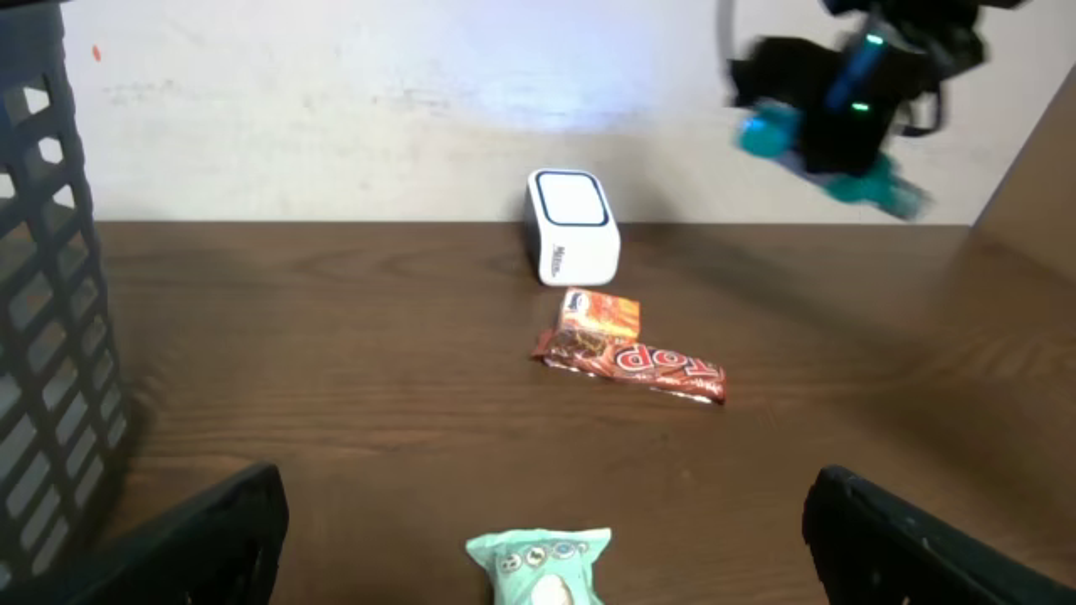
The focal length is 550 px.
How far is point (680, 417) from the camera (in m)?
0.45
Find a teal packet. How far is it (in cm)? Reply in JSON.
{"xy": [535, 562], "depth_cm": 30.2}
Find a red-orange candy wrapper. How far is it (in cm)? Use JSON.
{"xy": [629, 362], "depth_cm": 47.9}
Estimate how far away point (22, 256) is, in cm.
21.2
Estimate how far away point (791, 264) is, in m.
0.71
